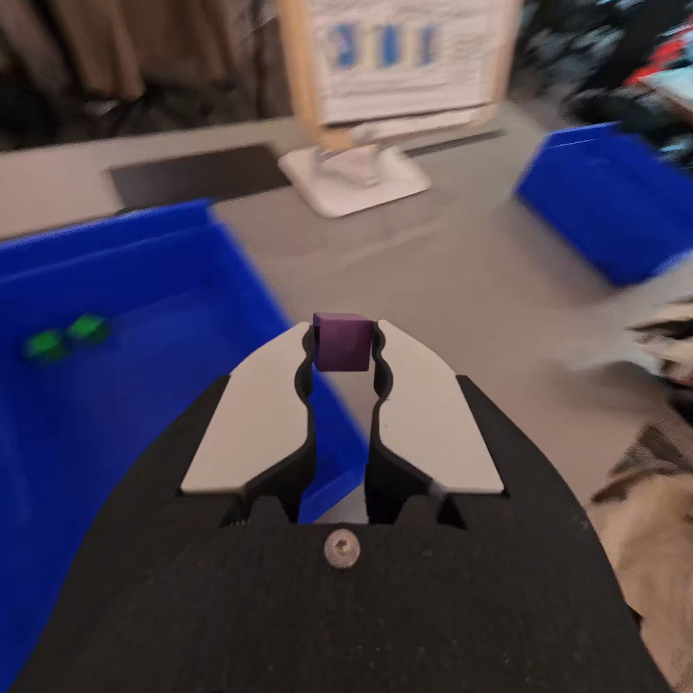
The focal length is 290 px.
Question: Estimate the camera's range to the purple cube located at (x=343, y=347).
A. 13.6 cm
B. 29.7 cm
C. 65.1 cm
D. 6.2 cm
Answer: A

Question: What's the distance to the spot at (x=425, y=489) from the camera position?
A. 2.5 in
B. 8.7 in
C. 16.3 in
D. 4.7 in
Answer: A

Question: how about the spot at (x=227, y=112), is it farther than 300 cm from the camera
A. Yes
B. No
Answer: B

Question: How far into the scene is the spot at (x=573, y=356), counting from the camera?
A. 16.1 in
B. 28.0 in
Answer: A

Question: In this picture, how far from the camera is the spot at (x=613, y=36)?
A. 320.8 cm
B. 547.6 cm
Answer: A

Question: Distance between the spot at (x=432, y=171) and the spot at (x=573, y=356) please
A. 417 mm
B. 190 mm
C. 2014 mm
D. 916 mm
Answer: A

